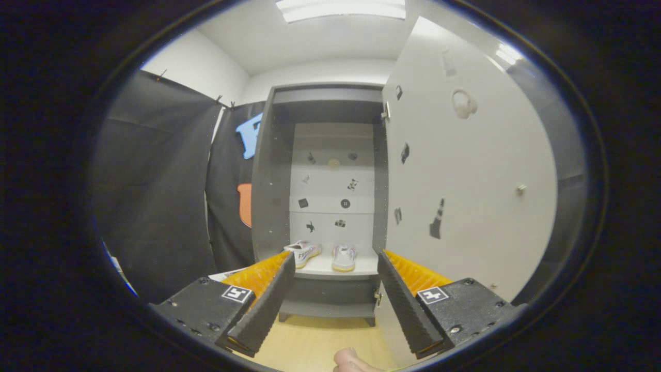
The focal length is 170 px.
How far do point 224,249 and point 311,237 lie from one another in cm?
72.8

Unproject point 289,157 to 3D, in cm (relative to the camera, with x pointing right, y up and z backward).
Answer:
(-18.8, 14.5, -66.3)

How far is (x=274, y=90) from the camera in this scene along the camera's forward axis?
0.445 meters

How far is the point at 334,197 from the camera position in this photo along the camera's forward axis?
2.200ft

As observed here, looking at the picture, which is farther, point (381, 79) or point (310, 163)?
point (381, 79)

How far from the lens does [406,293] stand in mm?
73

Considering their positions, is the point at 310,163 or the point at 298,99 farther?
the point at 310,163

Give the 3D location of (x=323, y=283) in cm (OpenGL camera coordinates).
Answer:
(-5.7, -51.4, -65.2)

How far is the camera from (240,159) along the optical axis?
37.20 inches

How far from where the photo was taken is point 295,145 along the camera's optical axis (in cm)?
69.7

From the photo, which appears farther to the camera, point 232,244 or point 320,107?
point 232,244

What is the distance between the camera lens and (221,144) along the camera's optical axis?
3.073 feet

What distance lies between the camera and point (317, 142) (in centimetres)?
69.6

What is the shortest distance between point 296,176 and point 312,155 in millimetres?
121

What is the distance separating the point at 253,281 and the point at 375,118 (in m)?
0.686

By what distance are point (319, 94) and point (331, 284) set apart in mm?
883

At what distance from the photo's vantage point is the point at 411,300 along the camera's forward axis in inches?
2.50
